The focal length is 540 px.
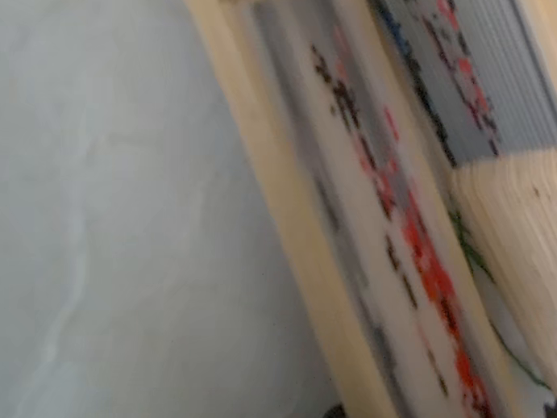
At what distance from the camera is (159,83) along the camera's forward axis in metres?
0.10

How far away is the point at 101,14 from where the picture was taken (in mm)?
92

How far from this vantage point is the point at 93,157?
0.299ft

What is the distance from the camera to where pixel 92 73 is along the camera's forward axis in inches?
3.60

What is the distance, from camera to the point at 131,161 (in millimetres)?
94

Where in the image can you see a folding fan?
(412,241)

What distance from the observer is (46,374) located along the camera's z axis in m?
0.09

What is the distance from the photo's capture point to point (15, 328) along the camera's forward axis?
0.285 feet
